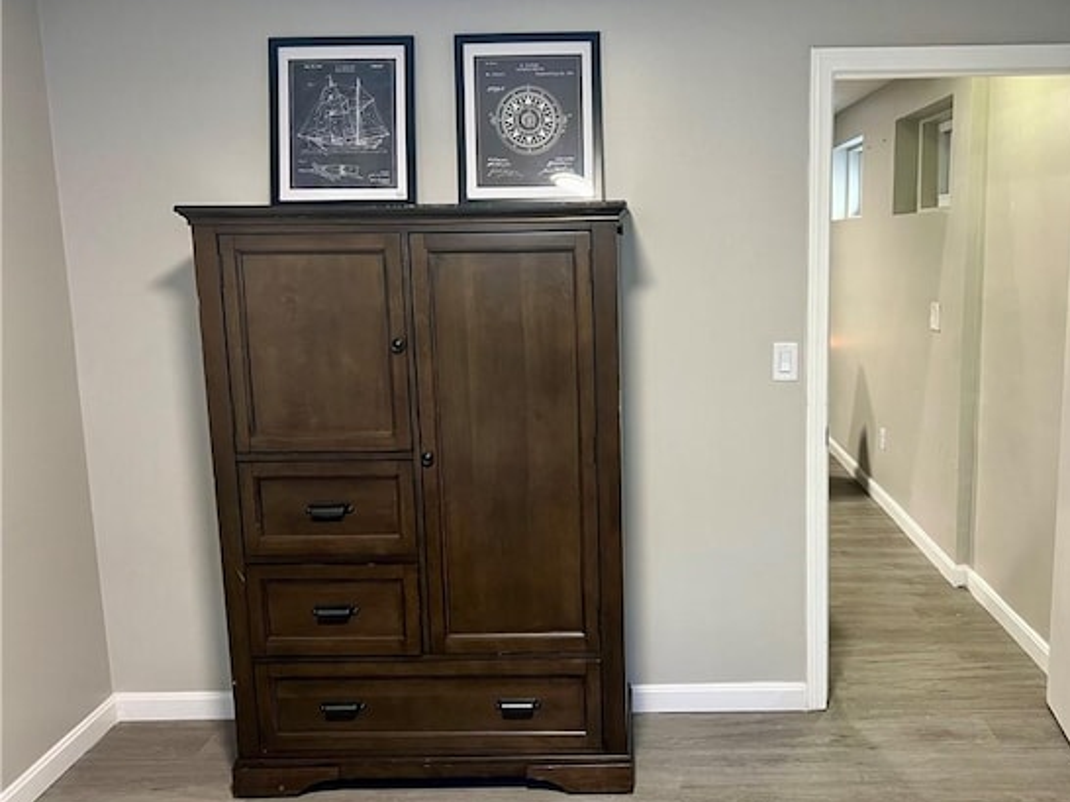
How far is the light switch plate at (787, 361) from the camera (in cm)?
275.2
